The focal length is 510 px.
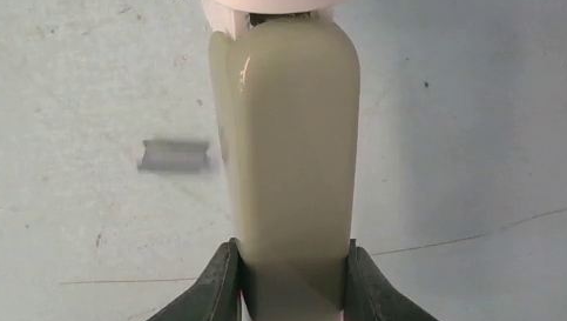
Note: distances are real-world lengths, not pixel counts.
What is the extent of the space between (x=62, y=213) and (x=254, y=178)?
149 millimetres

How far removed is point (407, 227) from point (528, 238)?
0.053 meters

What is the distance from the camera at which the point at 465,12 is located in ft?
0.695

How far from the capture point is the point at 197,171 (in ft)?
0.726

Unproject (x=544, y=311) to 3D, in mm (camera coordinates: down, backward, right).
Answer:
(67, -216, 116)

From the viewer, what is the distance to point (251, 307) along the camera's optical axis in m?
0.128

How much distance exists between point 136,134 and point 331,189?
131mm

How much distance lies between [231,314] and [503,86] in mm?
168

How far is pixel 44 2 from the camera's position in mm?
222

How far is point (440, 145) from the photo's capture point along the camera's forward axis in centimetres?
21.5

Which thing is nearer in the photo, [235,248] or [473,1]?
[235,248]

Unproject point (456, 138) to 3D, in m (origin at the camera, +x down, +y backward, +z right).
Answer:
(-0.009, -0.214, 0.074)

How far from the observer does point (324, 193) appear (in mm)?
115

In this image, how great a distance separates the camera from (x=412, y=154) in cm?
21.6

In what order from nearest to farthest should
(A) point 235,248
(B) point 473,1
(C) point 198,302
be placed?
(C) point 198,302 < (A) point 235,248 < (B) point 473,1

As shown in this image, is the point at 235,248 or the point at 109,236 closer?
the point at 235,248

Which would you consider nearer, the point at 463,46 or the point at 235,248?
the point at 235,248

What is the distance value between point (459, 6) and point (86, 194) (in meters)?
0.178

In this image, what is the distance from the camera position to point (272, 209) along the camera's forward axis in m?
0.115

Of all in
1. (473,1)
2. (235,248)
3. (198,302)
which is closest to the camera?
(198,302)

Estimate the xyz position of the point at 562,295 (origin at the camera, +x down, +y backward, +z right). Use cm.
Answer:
(6.0, -21.5, 12.4)

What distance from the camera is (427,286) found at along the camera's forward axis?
218 mm

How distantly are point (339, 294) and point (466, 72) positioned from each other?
12.6 centimetres
